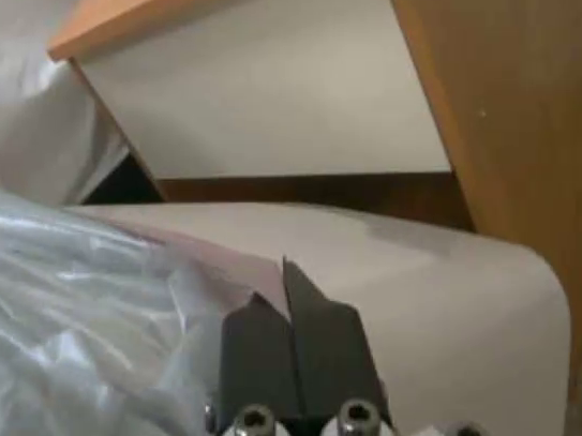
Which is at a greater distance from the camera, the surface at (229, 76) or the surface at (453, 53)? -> The surface at (229, 76).
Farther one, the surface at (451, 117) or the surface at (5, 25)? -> The surface at (5, 25).
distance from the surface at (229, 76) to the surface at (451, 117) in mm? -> About 172 millimetres.
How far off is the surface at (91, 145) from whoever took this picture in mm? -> About 617 millimetres.
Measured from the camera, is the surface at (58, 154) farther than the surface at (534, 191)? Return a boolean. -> True
